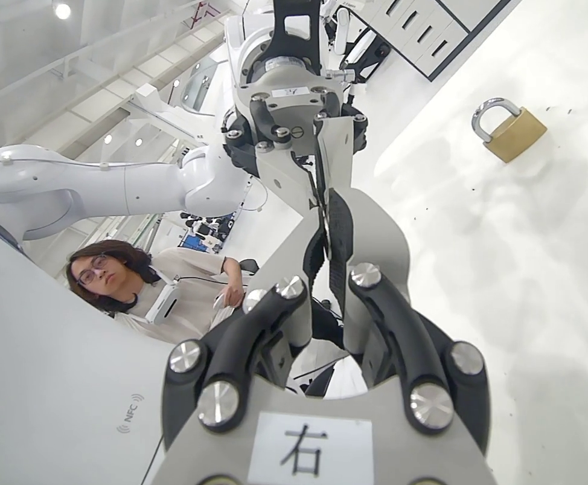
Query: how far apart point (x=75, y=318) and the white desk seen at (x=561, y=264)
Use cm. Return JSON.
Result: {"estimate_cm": 48.5}
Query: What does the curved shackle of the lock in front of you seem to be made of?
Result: Shiny silver metal
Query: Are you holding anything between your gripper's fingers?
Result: No, there is nothing held between my gripper's fingers.
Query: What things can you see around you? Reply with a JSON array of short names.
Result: ["padlock", "white work surface", "robot gripper", "white robot arm", "person wearing glasses", "drawer cabinet", "ceiling lights"]
